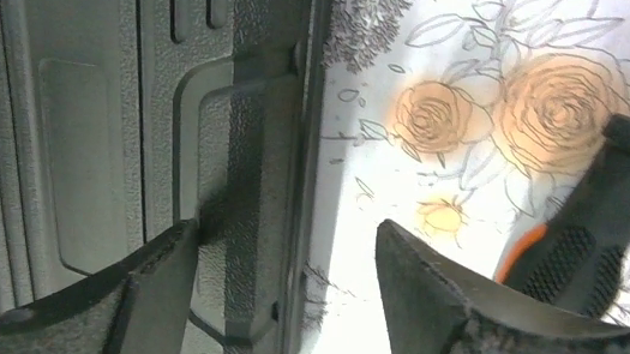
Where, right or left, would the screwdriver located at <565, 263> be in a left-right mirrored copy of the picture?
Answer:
left
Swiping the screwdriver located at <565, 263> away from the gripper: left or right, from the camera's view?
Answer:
right
